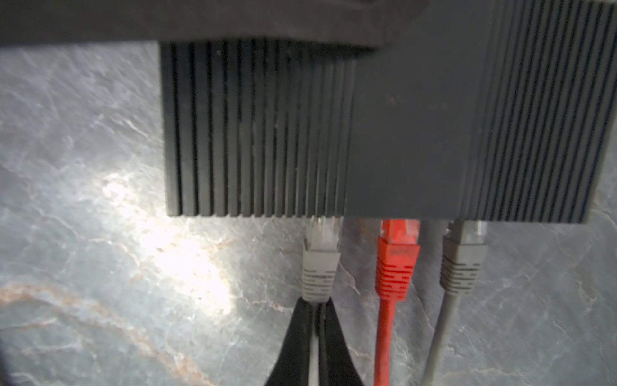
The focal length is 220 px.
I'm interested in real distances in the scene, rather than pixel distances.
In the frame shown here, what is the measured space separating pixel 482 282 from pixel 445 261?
44 mm

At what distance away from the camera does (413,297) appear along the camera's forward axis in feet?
0.35

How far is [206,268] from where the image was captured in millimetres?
92

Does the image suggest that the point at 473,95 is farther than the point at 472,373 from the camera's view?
No

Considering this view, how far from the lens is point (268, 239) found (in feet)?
0.30

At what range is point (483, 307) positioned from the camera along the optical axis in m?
0.11

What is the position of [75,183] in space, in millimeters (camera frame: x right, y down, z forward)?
(-89, 0, 81)

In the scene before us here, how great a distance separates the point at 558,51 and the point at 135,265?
16.2 centimetres

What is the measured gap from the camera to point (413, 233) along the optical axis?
0.260 ft

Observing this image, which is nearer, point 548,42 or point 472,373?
point 548,42

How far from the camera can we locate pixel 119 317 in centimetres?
9.1

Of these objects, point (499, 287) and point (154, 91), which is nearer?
point (154, 91)

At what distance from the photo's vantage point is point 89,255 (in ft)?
0.28

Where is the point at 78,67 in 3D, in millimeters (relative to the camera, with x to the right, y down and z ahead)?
(-81, -38, 75)

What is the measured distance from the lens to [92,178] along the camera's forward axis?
8.1cm

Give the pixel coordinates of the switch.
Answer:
(400,133)

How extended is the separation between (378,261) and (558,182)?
0.06 meters

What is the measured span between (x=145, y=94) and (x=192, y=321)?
0.09 metres
